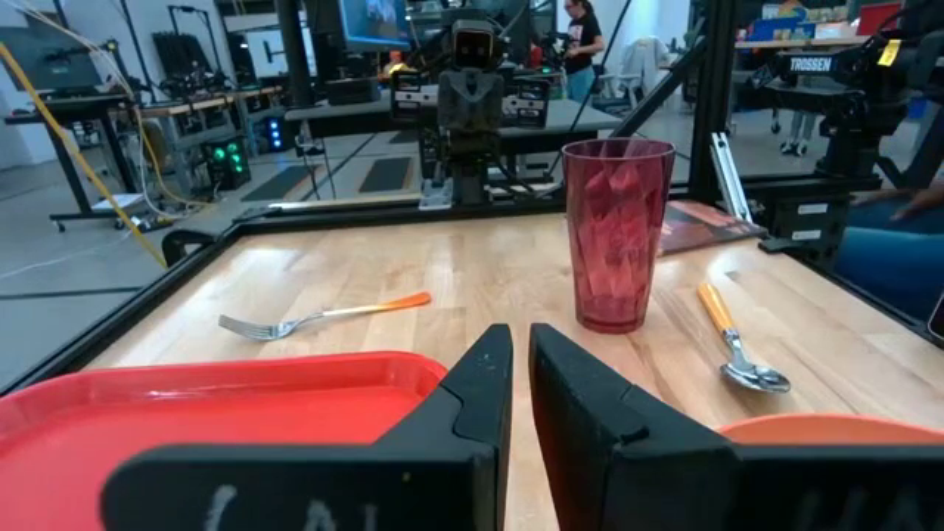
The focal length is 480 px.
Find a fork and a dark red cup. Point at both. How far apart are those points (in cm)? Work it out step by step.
Fork: pixel (263, 332), depth: about 47.1 cm
Dark red cup: pixel (617, 168), depth: about 36.8 cm
Gap in the image plane: about 34.9 cm
Depth gap = 47.1 - 36.8 = 10.3 cm
Straight-line distance = sqrt(gap in the image plane^2 + depth gap^2) = sqrt(34.9^2 + 10.3^2) = 36.4 cm
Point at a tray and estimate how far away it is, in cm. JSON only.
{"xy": [96, 415], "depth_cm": 37.7}
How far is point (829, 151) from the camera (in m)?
0.77
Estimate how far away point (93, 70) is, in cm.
430.5
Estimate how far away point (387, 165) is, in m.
5.28
